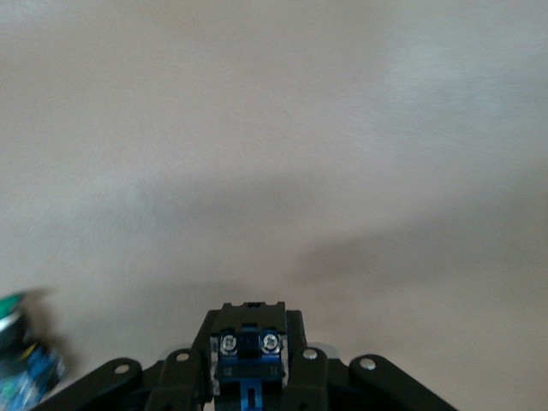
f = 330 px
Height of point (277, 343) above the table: 104 mm
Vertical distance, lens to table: 213 mm
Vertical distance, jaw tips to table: 60 mm
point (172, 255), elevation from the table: 0 mm
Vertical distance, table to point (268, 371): 111 mm
